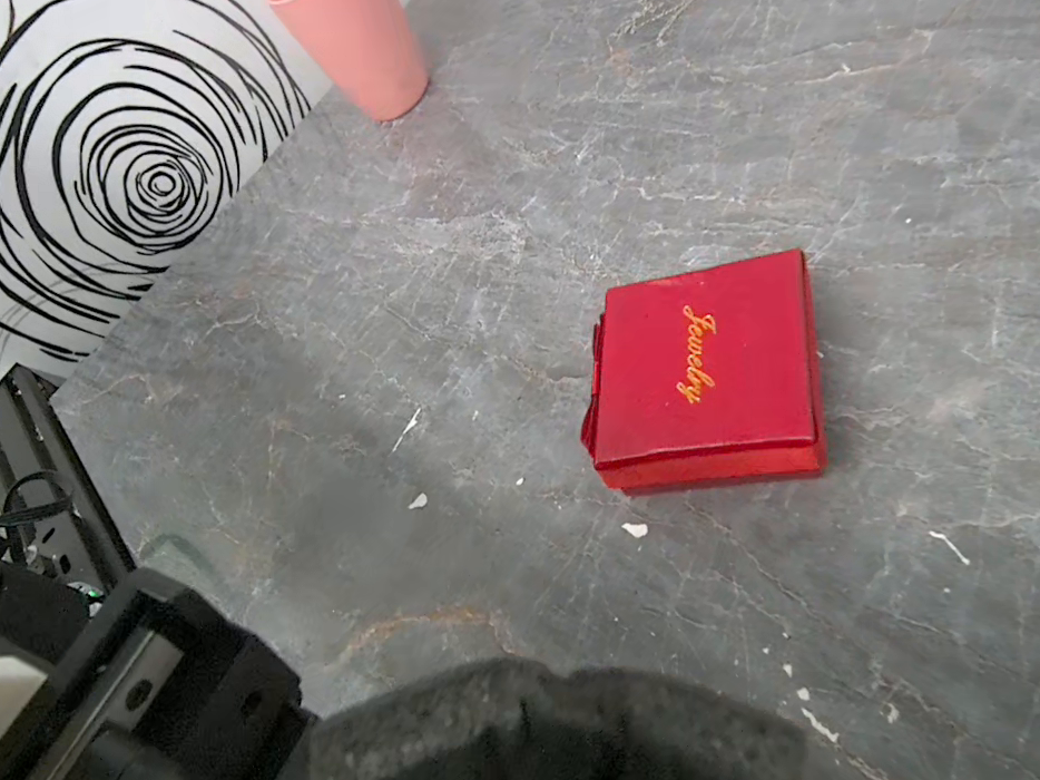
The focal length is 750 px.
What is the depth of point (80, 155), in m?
0.60
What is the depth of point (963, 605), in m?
0.25
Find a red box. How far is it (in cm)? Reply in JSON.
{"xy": [702, 408], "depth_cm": 28.6}
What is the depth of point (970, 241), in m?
0.31
